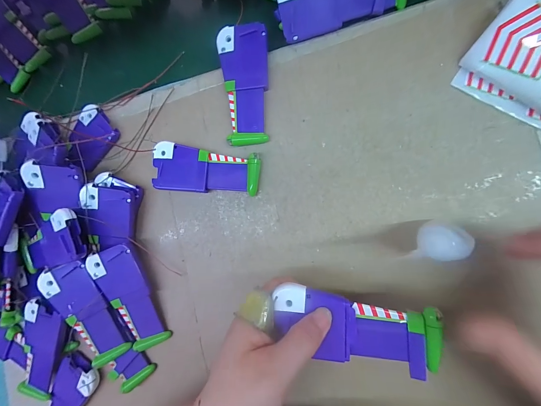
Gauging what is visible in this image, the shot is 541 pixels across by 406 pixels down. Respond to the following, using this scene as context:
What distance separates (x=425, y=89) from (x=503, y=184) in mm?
107

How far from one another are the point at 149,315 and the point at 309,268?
18.6 cm

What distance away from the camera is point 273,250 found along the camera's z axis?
0.816 feet

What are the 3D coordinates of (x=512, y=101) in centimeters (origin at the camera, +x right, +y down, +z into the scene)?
(20.7, -8.7, 20.5)

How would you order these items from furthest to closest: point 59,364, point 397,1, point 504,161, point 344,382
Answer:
point 59,364, point 344,382, point 397,1, point 504,161

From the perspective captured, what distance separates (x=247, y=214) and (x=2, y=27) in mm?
409

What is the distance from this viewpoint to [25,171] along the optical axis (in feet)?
0.794

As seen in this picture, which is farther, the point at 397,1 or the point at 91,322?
the point at 91,322

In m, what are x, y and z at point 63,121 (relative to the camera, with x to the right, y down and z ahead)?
(-0.264, -0.104, 0.305)

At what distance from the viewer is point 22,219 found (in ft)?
0.881

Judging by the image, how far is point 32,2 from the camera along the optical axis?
0.294 metres

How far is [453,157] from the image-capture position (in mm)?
214

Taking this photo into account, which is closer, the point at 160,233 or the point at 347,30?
the point at 347,30

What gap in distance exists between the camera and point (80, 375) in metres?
0.283

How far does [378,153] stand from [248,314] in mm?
185

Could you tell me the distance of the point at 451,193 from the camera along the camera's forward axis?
0.214 meters

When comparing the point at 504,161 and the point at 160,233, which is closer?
the point at 504,161

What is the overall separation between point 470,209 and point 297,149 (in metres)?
0.164

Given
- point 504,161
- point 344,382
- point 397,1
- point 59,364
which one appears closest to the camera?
point 504,161

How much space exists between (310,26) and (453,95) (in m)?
0.149

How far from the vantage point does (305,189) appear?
245 mm

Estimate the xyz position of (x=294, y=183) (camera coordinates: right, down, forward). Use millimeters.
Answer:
(25, -20, 246)

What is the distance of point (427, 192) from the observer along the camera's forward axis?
217 mm
